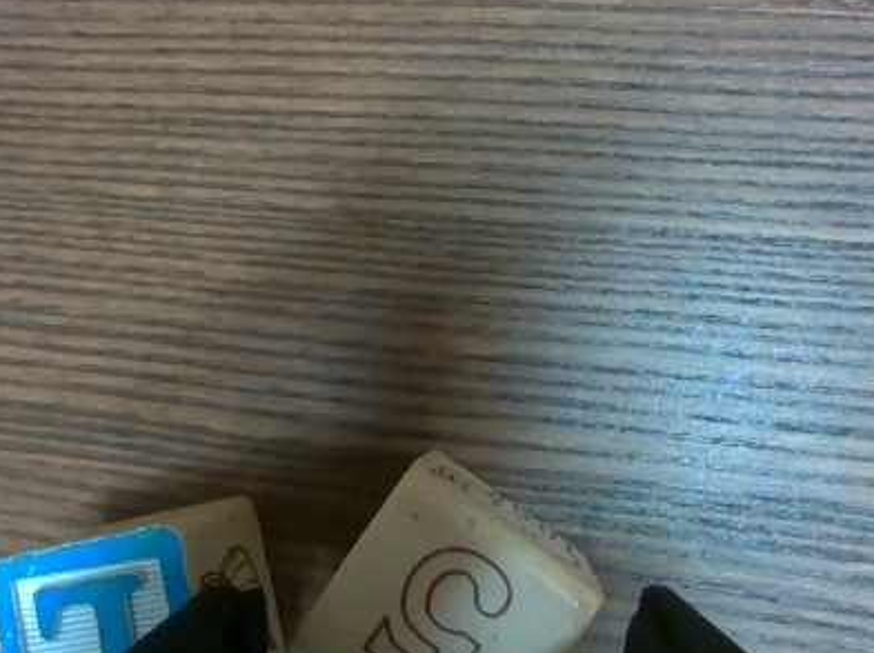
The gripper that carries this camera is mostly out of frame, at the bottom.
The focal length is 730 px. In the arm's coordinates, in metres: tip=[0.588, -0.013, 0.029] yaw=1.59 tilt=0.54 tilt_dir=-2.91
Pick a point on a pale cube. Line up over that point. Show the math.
Pale cube: pixel (452, 616)
Going straight down, the gripper lands at: (413, 628)
Error right in the picture ≈ 0.005 m
Error up in the picture ≈ 0.002 m
Picture right, in the arm's axes = (cos(yaw), sin(yaw)) = (cos(1.59), sin(1.59)) = (-0.019, 1.000)
Picture up, in the arm's axes = (-sin(yaw), cos(yaw)) = (-1.000, -0.019)
Move = error right * picture right + error up * picture up = 0.005 * (-0.019, 1.000) + 0.002 * (-1.000, -0.019) = (-0.002, 0.005) m
New position = tip + move = (0.588, -0.013) + (-0.002, 0.005) = (0.586, -0.008) m
Length of the move = sqrt((-0.002)^2 + 0.005^2) = 0.005 m
Lined up already (within 0.02 m)? 0.005 < 0.02, so yes
